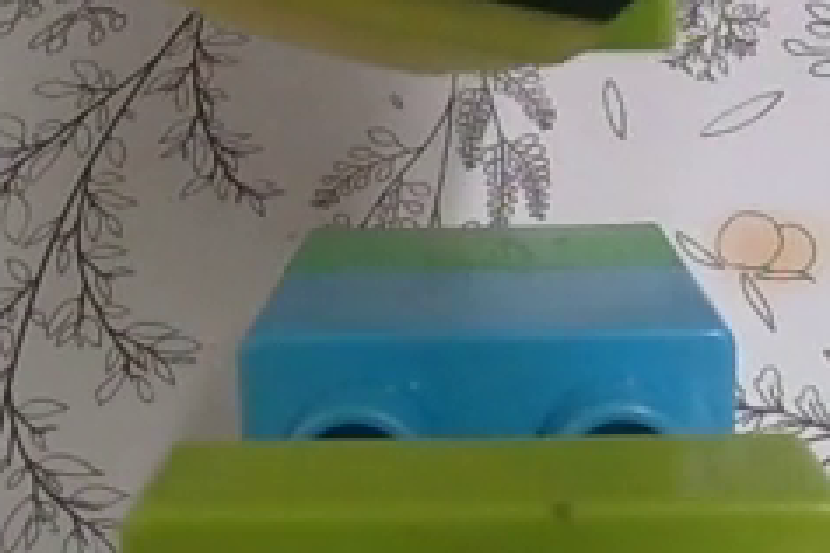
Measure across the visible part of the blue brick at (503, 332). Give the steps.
Real size ≈ 3.1 cm
Edges: (246, 336), (726, 329)
Size in pixels = √((726 - 246)² + (336 - 329)²) = 480 px
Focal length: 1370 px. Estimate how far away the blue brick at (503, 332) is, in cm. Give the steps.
Distance = focal length × real size / size in pixels = 1370 × 3.1 / 480 = 8.8 cm
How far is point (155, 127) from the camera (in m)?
0.212
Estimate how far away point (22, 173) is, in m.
0.210
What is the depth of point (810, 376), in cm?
17.7
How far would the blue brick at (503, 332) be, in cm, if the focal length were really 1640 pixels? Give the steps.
Distance = focal length × real size / size in pixels = 1640 × 3.1 / 480 = 10.6 cm
